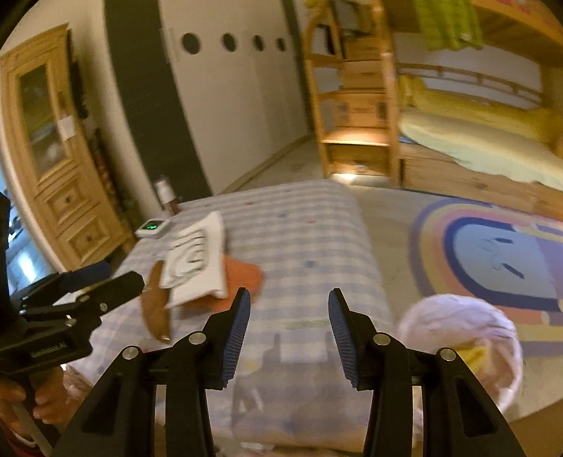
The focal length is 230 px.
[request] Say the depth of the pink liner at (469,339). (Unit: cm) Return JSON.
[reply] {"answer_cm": 32.1}
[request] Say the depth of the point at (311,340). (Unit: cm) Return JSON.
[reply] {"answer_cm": 20.2}
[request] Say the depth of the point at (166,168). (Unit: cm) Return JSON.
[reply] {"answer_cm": 113.5}
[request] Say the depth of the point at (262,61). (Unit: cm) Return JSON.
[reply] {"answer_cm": 159.7}
